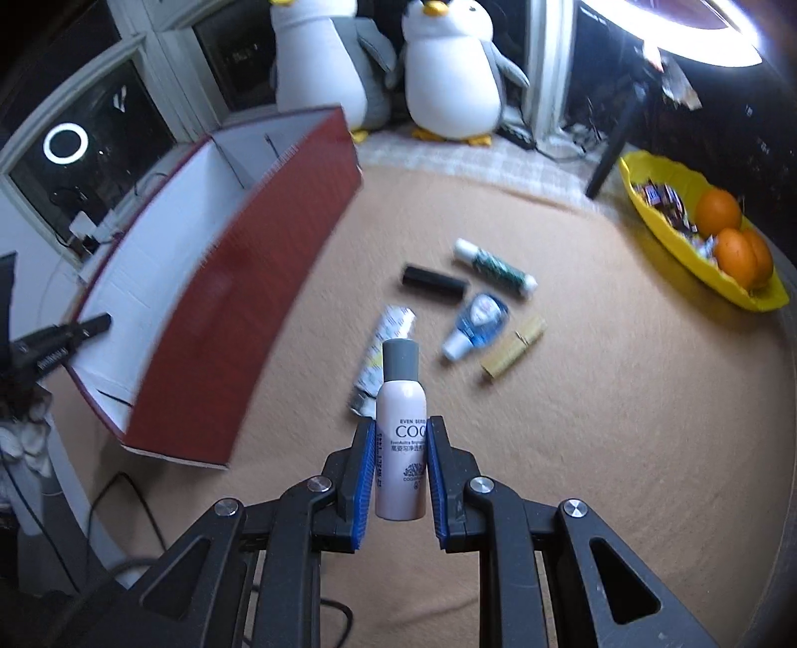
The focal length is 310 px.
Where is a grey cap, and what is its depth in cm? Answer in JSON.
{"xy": [399, 354], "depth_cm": 11.9}
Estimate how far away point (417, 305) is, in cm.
23.5
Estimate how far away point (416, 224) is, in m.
0.271
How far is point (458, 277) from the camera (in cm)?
24.1
